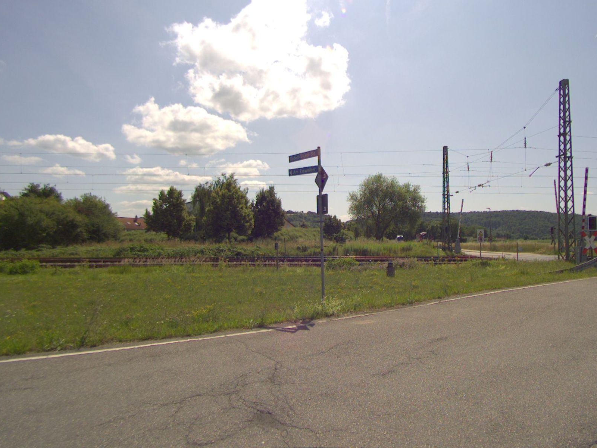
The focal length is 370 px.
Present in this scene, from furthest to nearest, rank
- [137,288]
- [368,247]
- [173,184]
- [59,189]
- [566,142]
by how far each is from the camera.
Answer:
[59,189], [173,184], [368,247], [566,142], [137,288]

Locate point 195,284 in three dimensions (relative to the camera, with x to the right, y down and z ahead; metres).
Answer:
(-3.56, 2.01, 12.93)

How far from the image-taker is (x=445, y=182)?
39579 millimetres

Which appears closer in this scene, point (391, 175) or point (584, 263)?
point (584, 263)

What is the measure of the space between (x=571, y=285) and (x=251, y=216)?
40083 mm

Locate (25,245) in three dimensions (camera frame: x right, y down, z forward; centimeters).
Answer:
(-2921, 224, 4081)

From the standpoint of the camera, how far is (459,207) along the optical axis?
1487 inches

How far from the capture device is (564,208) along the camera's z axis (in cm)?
2179

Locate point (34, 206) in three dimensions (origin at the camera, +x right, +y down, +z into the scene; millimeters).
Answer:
(-31066, -2014, 44854)

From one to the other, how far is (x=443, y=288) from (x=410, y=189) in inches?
2214

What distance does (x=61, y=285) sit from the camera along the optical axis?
42.2 feet

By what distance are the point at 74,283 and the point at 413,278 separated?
1243 centimetres

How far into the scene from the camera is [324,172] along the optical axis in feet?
25.9

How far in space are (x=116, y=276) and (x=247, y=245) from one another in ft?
71.2

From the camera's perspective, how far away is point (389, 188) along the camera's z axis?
60177mm

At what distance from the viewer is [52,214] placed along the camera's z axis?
4452 cm

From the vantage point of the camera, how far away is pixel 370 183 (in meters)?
60.5

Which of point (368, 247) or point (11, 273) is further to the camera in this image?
point (368, 247)

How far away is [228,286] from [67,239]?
39274 mm

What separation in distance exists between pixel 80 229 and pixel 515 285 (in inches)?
1873

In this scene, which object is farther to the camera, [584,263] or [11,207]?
[11,207]

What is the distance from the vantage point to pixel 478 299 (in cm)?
862

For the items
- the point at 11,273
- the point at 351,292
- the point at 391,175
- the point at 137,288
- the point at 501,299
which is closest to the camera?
the point at 501,299
